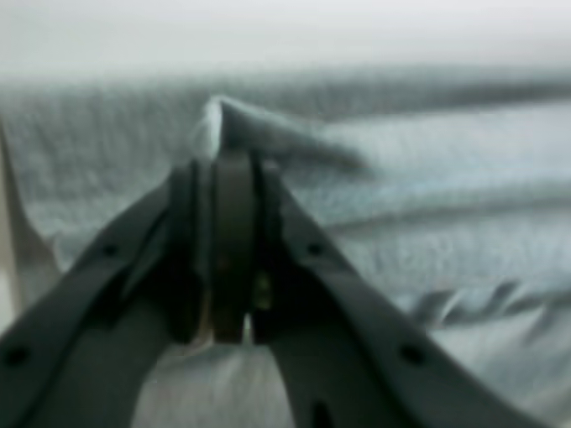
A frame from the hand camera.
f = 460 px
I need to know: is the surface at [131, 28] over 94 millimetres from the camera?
yes
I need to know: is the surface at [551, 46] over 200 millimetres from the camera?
yes
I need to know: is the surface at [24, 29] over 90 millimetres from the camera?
yes
